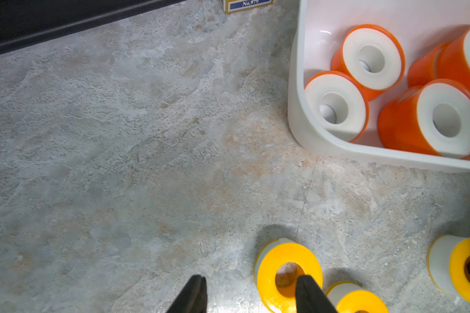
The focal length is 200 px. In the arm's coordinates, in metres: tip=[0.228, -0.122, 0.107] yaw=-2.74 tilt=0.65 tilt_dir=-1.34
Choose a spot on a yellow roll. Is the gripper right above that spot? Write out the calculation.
Yellow roll: pixel (282, 252)
Spot straight below the gripper: (238, 242)
Gap right in the picture ≈ 0.039 m
Gap up in the picture ≈ -0.006 m
Picture right, in the arm's axes = (cos(yaw), sin(yaw)) = (cos(-2.74), sin(-2.74)) = (-0.920, -0.391)
Picture up, in the arm's axes = (-sin(yaw), cos(yaw)) = (0.391, -0.920)
Move = gap right * picture right + gap up * picture up = 0.039 * (-0.920, -0.391) + (-0.006) * (0.391, -0.920) = (-0.038, -0.010) m
Goal = tip + move = (0.228, -0.122) + (-0.038, -0.010) = (0.190, -0.132) m
Distance to move = sqrt((-0.038)^2 + (-0.010)^2) = 0.039 m
Lined up (within 0.02 m)? 0.039 >= 0.02, so no
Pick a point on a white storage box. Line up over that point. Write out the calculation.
White storage box: pixel (428, 14)
Spot straight below the gripper: (238, 242)
Gap right in the picture ≈ 0.197 m
Gap up in the picture ≈ 0.217 m
Picture right, in the arm's axes = (cos(yaw), sin(yaw)) = (cos(-2.74), sin(-2.74)) = (-0.920, -0.391)
Picture up, in the arm's axes = (-sin(yaw), cos(yaw)) = (0.391, -0.920)
Move = gap right * picture right + gap up * picture up = 0.197 * (-0.920, -0.391) + 0.217 * (0.391, -0.920) = (-0.096, -0.277) m
Goal = tip + move = (0.228, -0.122) + (-0.096, -0.277) = (0.132, -0.399) m
Distance to move = sqrt((-0.096)^2 + (-0.277)^2) = 0.293 m
Lined up already (within 0.02 m)? 0.293 >= 0.02, so no
